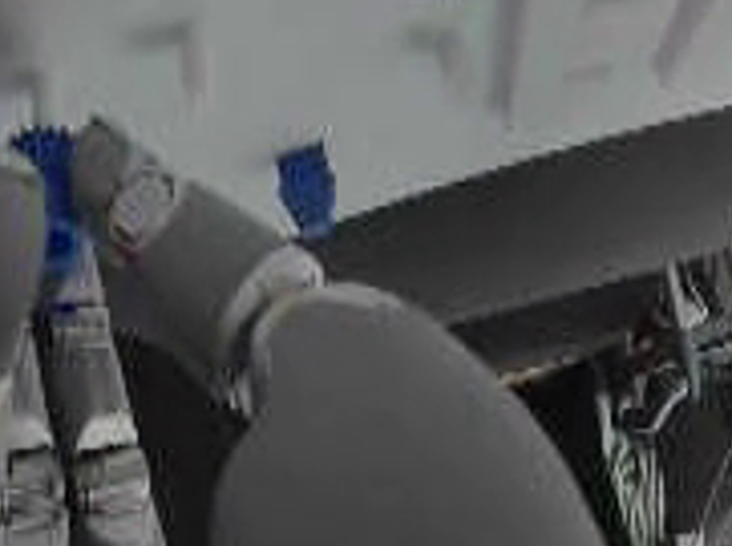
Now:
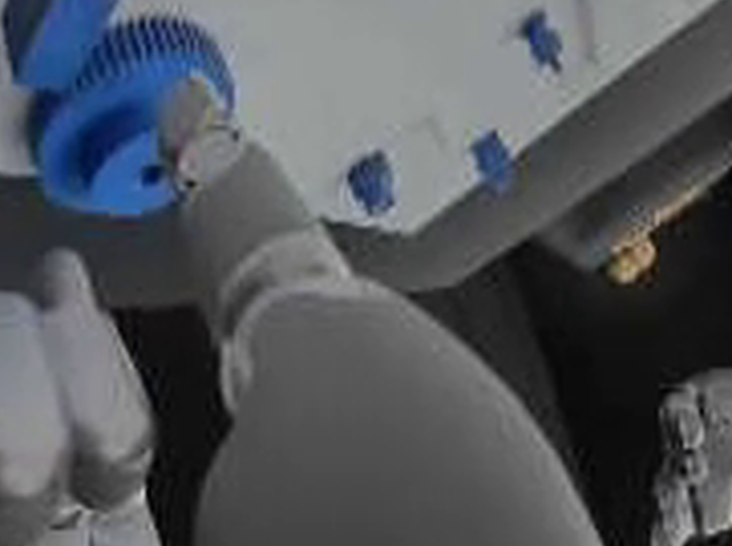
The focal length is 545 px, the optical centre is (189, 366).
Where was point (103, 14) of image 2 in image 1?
moved
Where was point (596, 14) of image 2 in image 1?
out of view
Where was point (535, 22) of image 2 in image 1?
out of view
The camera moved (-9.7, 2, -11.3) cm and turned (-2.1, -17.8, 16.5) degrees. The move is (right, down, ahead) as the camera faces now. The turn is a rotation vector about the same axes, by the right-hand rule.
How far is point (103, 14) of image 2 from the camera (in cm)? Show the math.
In image 1: it moved, so can't triangulate
Depth ≈ 8.6 cm
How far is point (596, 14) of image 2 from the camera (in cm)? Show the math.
In image 1: out of view, so can't triangulate
Depth ≈ 18.0 cm
